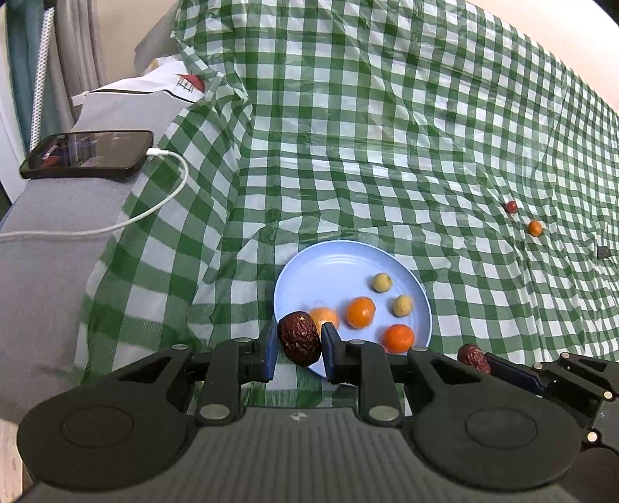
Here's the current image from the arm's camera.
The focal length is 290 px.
[request] Someone meant to say 'the right one' of the black smartphone and the small orange fruit at <359, 313>, as the camera sees them, but said 'the left one' by mistake. Which did they intend, the small orange fruit at <359, 313> or the black smartphone?
[reply] the small orange fruit
[request] Would pulling the black smartphone toward the small orange fruit at <359, 313> mean dragging it to the right in the image?
[reply] yes
